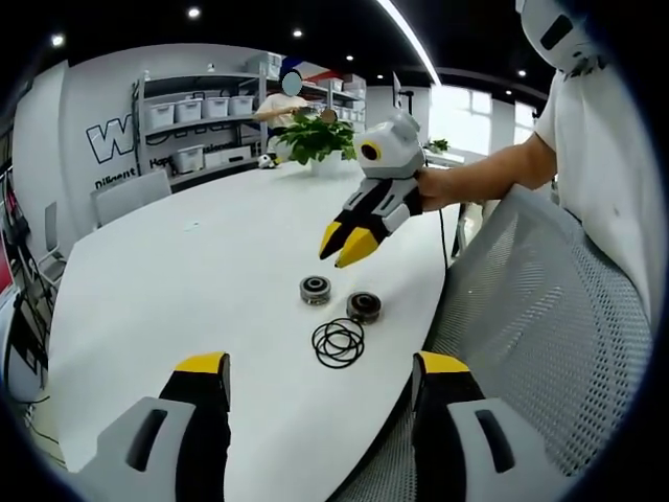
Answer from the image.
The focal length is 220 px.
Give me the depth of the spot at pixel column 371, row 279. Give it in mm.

332

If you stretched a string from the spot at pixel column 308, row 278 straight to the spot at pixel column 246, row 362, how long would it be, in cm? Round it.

14

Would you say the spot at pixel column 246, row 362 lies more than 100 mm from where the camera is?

Yes

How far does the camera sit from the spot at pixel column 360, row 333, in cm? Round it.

25

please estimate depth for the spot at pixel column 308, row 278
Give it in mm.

302

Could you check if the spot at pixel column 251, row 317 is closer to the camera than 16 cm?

No

